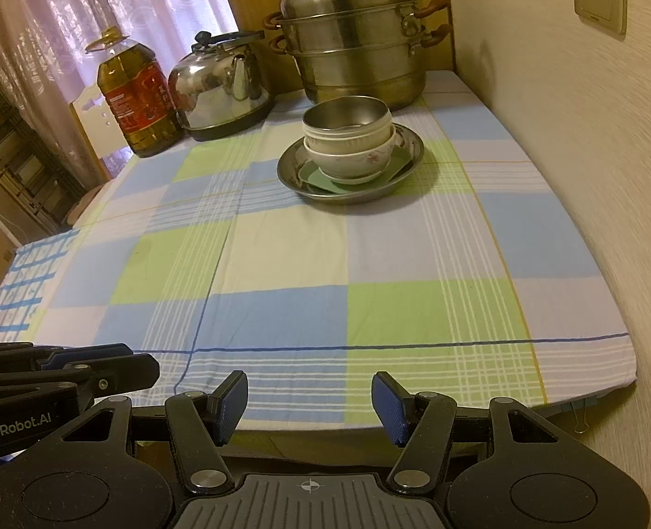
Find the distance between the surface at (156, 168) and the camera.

712 mm

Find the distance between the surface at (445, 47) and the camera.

724 mm

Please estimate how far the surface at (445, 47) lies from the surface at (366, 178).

578 mm

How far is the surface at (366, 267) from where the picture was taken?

384 mm

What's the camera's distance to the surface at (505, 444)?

61 mm

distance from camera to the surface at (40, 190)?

1787 mm

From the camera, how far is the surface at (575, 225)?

368 mm

